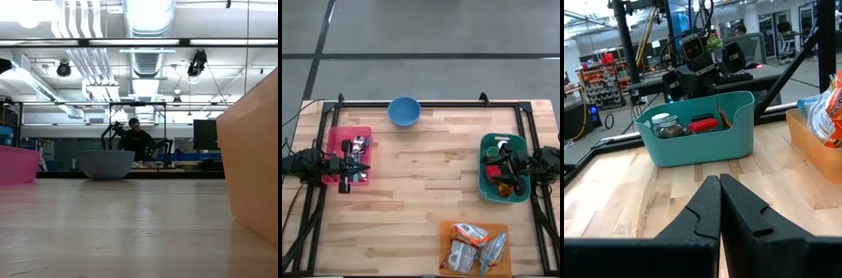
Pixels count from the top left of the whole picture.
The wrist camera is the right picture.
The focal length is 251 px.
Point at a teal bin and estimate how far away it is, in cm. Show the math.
Position in the image: (696, 143)
Edges: (641, 137), (753, 122)
Apparent span = √((753 − 641)² + (137 − 122)²) = 113 px
True span ≈ 25.0 cm
Depth = focal length × true span ÷ apparent span = 251 × 25.0 ÷ 113 = 55.5 cm
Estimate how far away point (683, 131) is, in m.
0.58
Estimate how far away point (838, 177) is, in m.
0.39
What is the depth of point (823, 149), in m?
0.40
